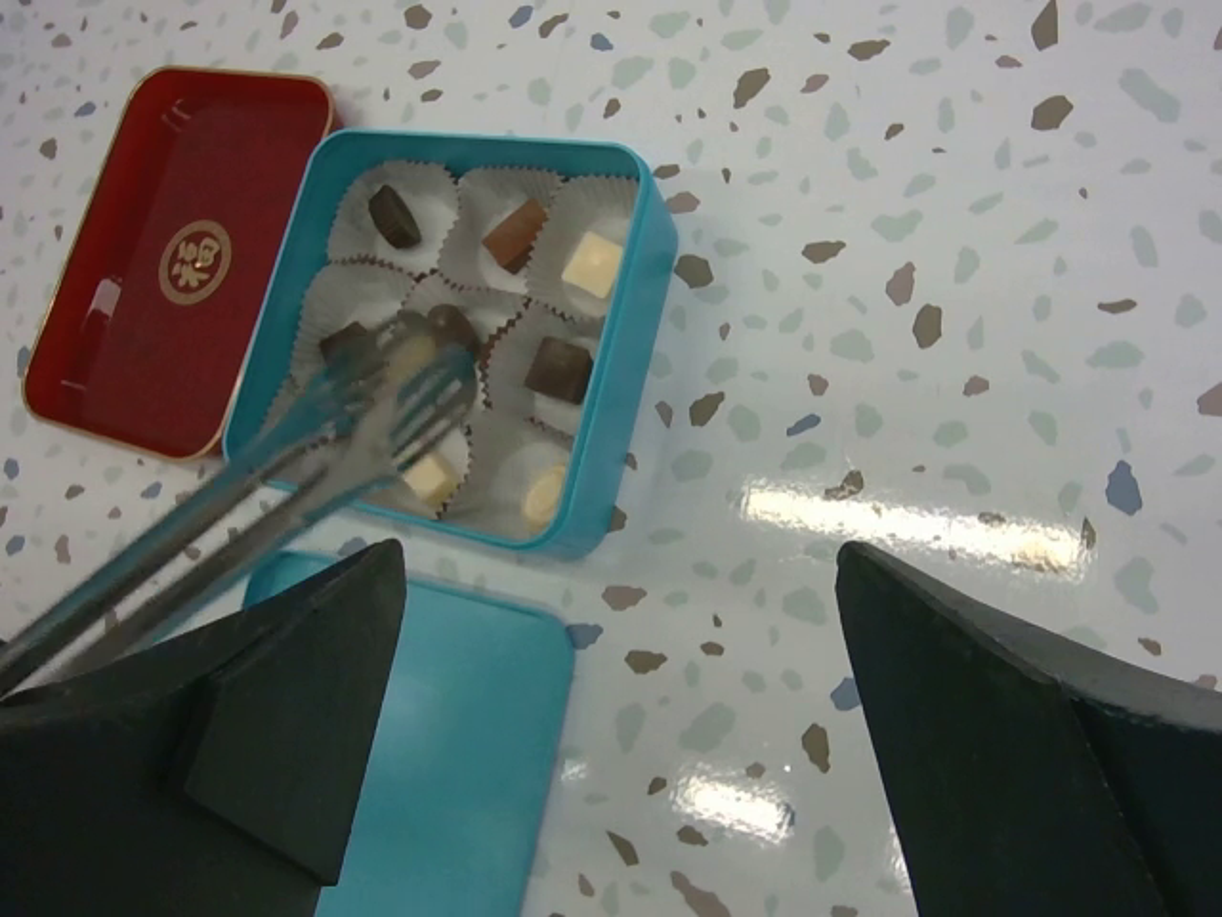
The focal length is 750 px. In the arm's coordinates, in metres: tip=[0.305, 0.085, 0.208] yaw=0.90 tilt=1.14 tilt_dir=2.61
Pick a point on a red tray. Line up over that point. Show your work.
Red tray: pixel (146, 333)
Where the gripper would land: (753, 613)
Gap right in the picture ~ -0.367 m
Gap up in the picture ~ 0.177 m
Picture right, in the arm's axes = (cos(yaw), sin(yaw)) = (cos(0.90), sin(0.90)) = (0.622, 0.783)
Picture up, in the arm's axes = (-sin(yaw), cos(yaw)) = (-0.783, 0.622)
Move = gap right * picture right + gap up * picture up = -0.367 * (0.622, 0.783) + 0.177 * (-0.783, 0.622) = (-0.367, -0.177) m
Target = tip + move = (0.305, 0.085) + (-0.367, -0.177) = (-0.062, -0.092) m
Length of the move = sqrt((-0.367)**2 + (-0.177)**2) = 0.407 m
Already lined up (within 0.02 m)? 0.407 >= 0.02, so no
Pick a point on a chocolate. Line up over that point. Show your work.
Chocolate: pixel (562, 367)
Where the gripper would land: (753, 613)
Gap right in the picture ~ -0.083 m
Gap up in the picture ~ 0.117 m
Picture right, in the arm's axes = (cos(yaw), sin(yaw)) = (cos(0.90), sin(0.90)) = (0.622, 0.783)
Picture up, in the arm's axes = (-sin(yaw), cos(yaw)) = (-0.783, 0.622)
Move = gap right * picture right + gap up * picture up = -0.083 * (0.622, 0.783) + 0.117 * (-0.783, 0.622) = (-0.143, 0.008) m
Target = tip + move = (0.305, 0.085) + (-0.143, 0.008) = (0.162, 0.093) m
Length of the move = sqrt((-0.143)**2 + 0.008**2) = 0.143 m
Already lined up (within 0.02 m)? 0.143 >= 0.02, so no
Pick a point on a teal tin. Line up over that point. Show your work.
Teal tin: pixel (346, 153)
Where the gripper would land: (753, 613)
Gap right in the picture ~ -0.192 m
Gap up in the picture ~ 0.236 m
Picture right, in the arm's axes = (cos(yaw), sin(yaw)) = (cos(0.90), sin(0.90)) = (0.622, 0.783)
Picture up, in the arm's axes = (-sin(yaw), cos(yaw)) = (-0.783, 0.622)
Move = gap right * picture right + gap up * picture up = -0.192 * (0.622, 0.783) + 0.236 * (-0.783, 0.622) = (-0.304, -0.004) m
Target = tip + move = (0.305, 0.085) + (-0.304, -0.004) = (0.001, 0.081) m
Length of the move = sqrt((-0.304)**2 + (-0.004)**2) = 0.304 m
Already lined up (within 0.02 m)? 0.304 >= 0.02, so no
